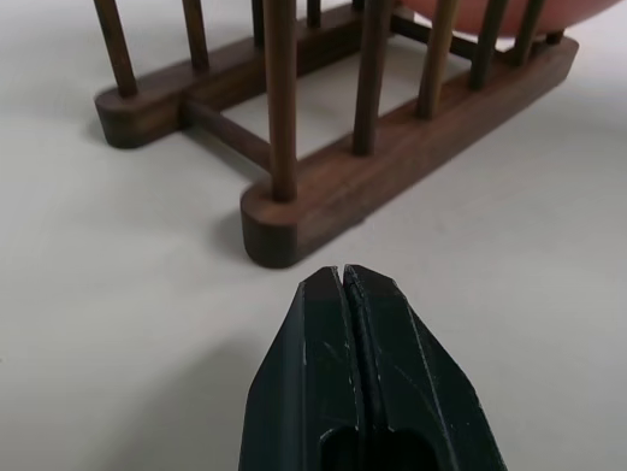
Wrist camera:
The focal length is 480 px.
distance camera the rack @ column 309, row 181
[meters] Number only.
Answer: 0.155
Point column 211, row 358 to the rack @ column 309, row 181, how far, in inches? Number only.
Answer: 2.5
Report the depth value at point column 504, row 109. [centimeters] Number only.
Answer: 21.9
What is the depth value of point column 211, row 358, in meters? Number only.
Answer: 0.126
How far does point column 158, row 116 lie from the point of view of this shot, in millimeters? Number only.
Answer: 201
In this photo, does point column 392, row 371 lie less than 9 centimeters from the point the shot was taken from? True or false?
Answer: True.
